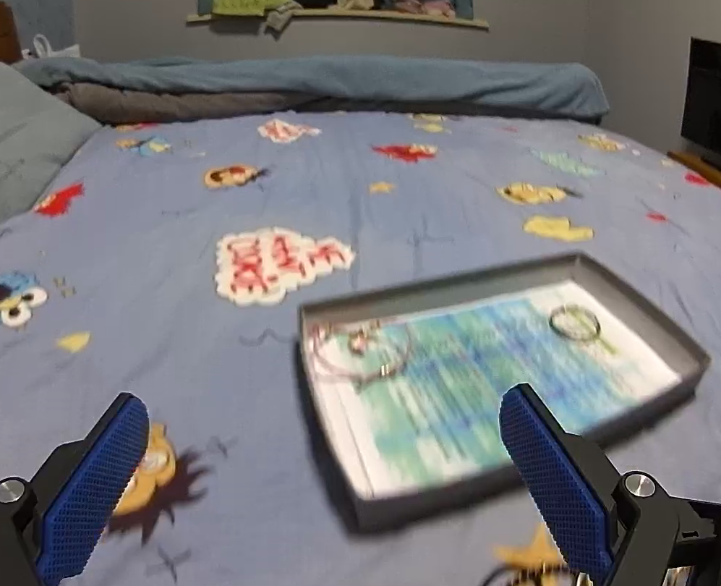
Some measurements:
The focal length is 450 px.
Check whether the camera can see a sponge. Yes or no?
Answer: no
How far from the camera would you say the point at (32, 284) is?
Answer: 39 centimetres
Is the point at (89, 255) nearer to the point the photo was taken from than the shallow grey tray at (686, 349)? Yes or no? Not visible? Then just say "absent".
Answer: no
